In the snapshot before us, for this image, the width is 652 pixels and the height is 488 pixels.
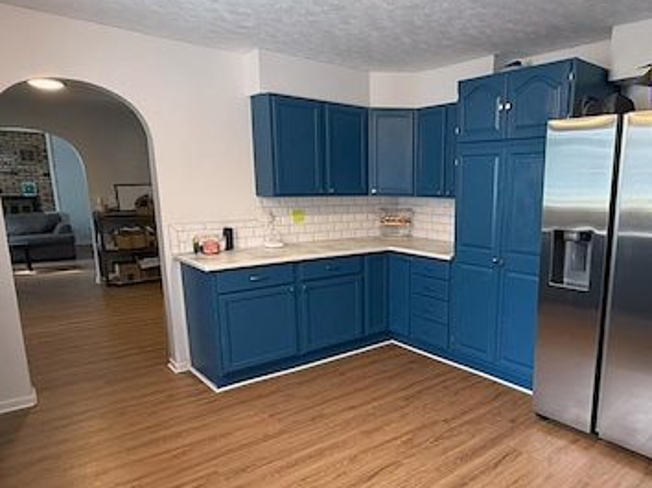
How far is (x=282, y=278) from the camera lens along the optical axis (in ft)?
11.9

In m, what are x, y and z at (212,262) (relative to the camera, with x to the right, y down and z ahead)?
(-0.72, 0.14, 3.53)

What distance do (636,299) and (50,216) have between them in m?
9.87

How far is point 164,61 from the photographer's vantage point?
372cm

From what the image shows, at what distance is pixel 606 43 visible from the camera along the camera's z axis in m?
2.95

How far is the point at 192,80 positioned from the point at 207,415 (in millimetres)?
2330

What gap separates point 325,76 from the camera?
4.17m

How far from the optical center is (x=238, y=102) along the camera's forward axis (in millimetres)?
4004

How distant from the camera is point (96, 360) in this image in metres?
4.30

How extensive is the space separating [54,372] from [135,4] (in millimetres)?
2670

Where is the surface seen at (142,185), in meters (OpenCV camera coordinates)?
(-2.82, -0.90, 8.79)

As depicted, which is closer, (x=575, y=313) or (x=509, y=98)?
(x=575, y=313)

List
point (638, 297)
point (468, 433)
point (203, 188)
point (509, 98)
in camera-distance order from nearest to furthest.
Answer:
point (638, 297)
point (468, 433)
point (509, 98)
point (203, 188)

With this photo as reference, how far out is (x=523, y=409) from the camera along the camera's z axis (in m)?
2.79

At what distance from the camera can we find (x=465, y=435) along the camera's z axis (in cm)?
256

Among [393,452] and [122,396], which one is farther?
[122,396]

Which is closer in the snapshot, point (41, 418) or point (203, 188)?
point (41, 418)

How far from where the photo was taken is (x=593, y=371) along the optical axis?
2.33m

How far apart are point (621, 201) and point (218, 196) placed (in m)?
2.88

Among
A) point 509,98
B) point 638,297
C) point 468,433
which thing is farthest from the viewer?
point 509,98

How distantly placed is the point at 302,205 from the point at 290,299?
3.44ft

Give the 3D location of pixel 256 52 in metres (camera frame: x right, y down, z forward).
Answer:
(-0.44, -1.38, 3.85)

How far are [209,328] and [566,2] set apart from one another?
9.71ft
